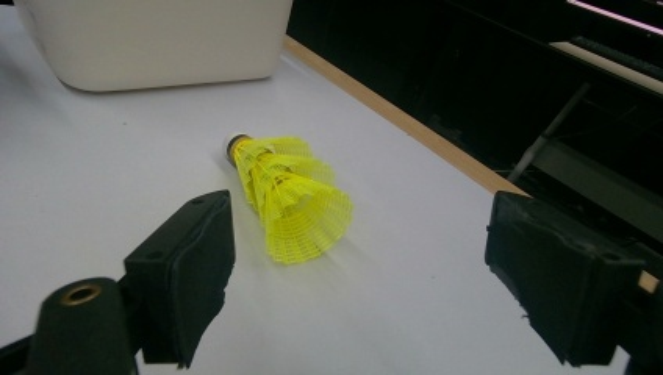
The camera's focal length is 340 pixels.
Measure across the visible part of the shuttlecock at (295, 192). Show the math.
Physical span ≈ 9.3 cm
Endpoints: (274, 138), (320, 254)
Apparent span = sqrt((320 - 274)^2 + (254 - 138)^2) = 125 px
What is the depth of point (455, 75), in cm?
148.7
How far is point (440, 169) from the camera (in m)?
0.397
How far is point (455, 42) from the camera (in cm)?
135.6
